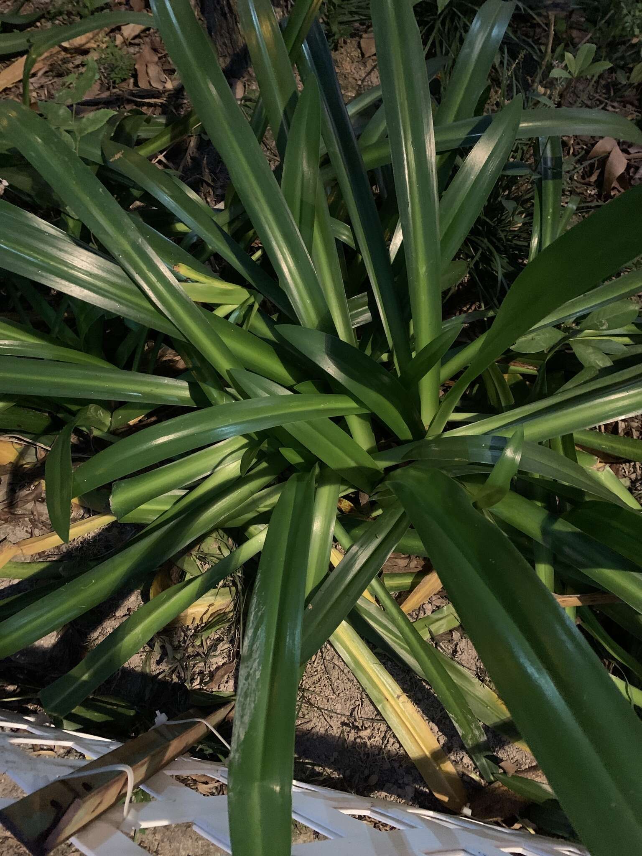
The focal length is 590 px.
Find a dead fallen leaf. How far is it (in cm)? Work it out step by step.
Position in the image: (611, 162)
Edge pixels: (607, 137), (610, 193)
Size in pixels = √((610 − 607)² + (193 − 137)²) = 56 px
Real size ≈ 8.5 cm
Distance from the camera = focal length × real size / size in pixels = 590 × 8.5 / 56 = 89.6 cm
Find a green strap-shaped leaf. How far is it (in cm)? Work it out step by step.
Position in the image: (356, 188)
Edge pixels: (312, 24), (405, 363)
Size in pixels = √((405 − 312)² + (363 − 24)²) = 352 px
Real size ≈ 37.5 cm
Distance from the camera = focal length × real size / size in pixels = 590 × 37.5 / 352 = 62.9 cm
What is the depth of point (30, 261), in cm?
54.3
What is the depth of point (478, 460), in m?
0.523
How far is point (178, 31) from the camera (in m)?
0.547
